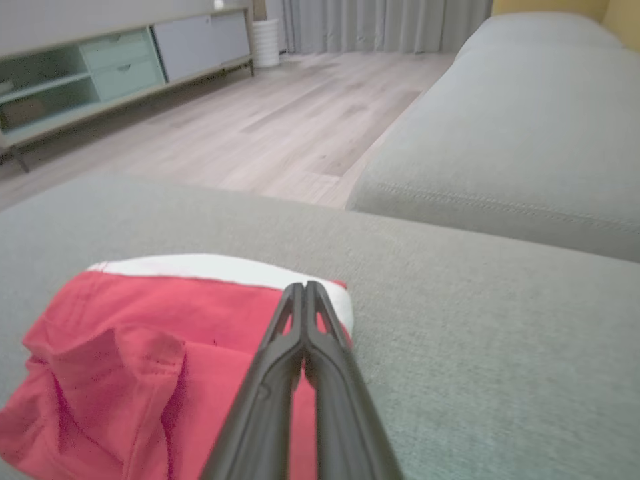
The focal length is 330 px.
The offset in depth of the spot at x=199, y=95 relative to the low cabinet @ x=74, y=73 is 30.1 inches.
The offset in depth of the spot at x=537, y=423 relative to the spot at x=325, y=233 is -6.0 inches.
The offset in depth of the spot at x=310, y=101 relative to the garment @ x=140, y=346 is 77.1 inches.
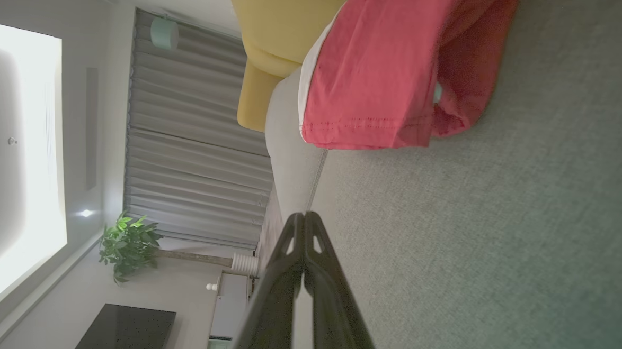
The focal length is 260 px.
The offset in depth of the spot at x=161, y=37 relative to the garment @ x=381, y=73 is 106.1 inches.
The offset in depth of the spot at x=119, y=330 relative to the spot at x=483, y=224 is 82.8 inches.
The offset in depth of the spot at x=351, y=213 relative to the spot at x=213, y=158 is -134.6 inches.
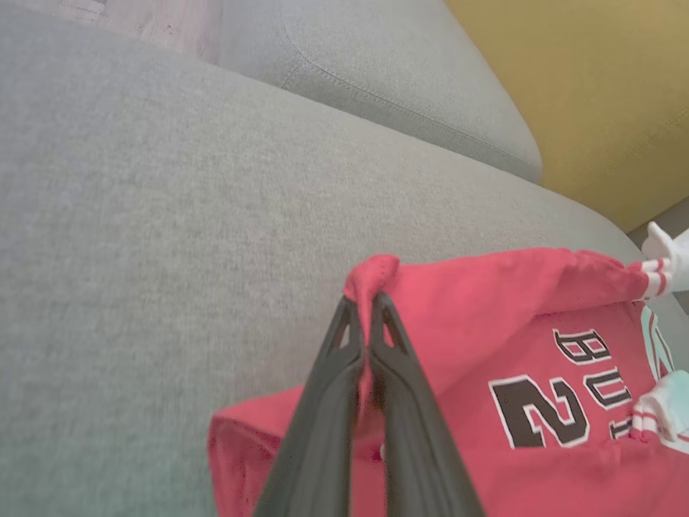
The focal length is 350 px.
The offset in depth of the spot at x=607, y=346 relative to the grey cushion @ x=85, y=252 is 5.0 inches.
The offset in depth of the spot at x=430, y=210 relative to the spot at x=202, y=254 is 4.3 inches.
